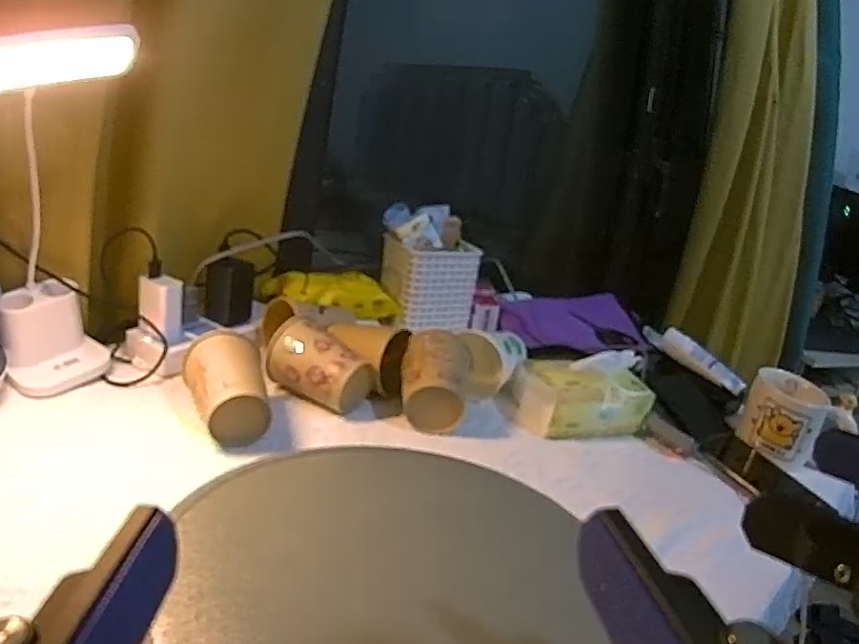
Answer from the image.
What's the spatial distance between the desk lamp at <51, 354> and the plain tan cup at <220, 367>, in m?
0.195 m
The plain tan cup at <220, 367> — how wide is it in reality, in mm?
60 mm
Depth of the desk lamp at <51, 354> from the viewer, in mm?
505 mm
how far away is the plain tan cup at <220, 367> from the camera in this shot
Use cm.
46.1 cm
